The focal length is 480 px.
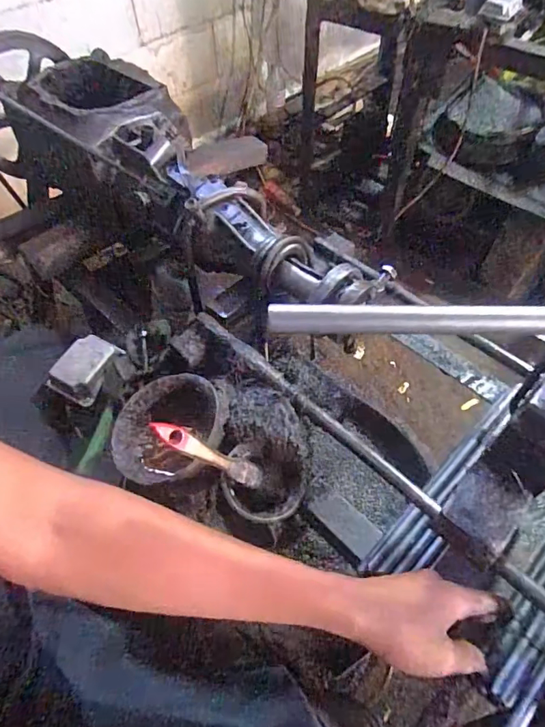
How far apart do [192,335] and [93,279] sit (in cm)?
32.1

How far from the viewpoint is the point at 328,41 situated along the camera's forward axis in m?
2.350

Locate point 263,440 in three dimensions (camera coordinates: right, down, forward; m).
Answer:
(-0.009, 0.081, 0.504)

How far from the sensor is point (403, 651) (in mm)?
343

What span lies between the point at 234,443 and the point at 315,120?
186.8 centimetres

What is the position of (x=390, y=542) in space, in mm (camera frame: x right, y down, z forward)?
(122, 185, 491)

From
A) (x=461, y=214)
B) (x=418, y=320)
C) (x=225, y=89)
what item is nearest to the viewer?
(x=418, y=320)

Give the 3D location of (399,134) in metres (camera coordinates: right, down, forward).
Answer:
(0.429, -0.771, 1.599)

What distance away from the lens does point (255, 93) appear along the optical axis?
2131mm

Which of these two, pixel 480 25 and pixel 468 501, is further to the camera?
pixel 480 25

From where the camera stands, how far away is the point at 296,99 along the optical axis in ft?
7.451

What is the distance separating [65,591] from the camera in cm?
34.0

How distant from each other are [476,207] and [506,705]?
1.340 meters

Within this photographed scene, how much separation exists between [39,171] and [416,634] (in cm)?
88.0

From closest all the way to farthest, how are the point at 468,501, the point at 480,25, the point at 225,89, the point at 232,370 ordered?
1. the point at 468,501
2. the point at 232,370
3. the point at 480,25
4. the point at 225,89

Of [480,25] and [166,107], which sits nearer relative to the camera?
[166,107]

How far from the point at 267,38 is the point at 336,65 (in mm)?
611

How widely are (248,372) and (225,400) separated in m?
0.039

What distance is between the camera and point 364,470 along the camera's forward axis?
522mm

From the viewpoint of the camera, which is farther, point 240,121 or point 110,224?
point 240,121

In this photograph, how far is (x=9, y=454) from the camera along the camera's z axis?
0.324 meters

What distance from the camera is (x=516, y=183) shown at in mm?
1417

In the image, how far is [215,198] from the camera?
0.577 meters
